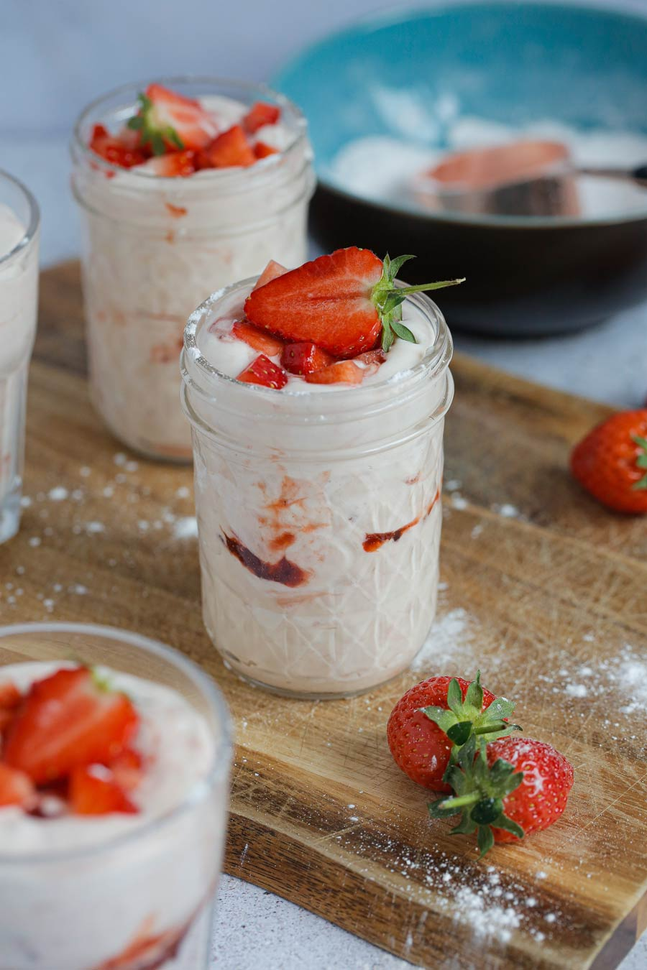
Q: Is the distance from the camera to the whipped cream dessert @ (318, 502) smaller than the distance from the camera to the surface at (136, 135)?
A: Yes
Q: Does the whole red strawberry @ (426, 732) fall at a range of less than 1 metre from the camera?
A: Yes
Q: What's the range from the camera to the strawberry slice @ (338, 302)?
A: Its depth is about 0.474 metres.
Q: How far is the surface at (281, 284) from me, looking through this camera?
A: The camera is 0.478 metres from the surface at (281, 284).
Q: What is the distance between the camera and the surface at (294, 655)?
A: Around 0.512 metres.
Q: Please report the distance between the lens and the surface at (410, 815).
A: The depth is 0.483 metres.
